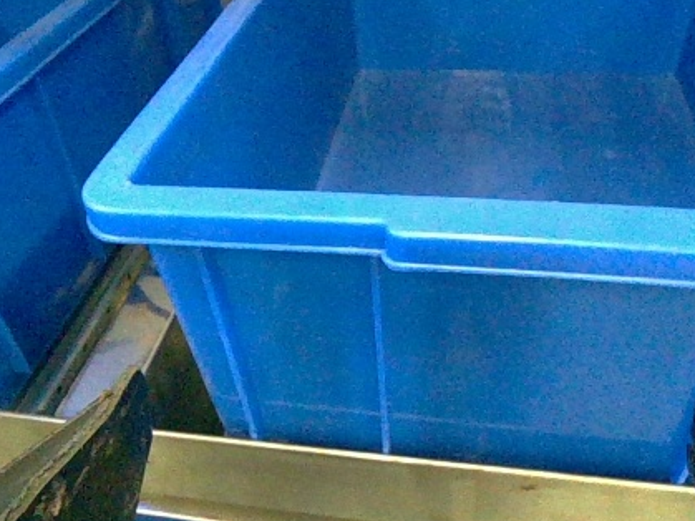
distance camera to the box at [415, 243] (inches): 8
the spot at [360, 19] camera range (inches): 26
depth reading for the spot at [456, 148] (inches): 23
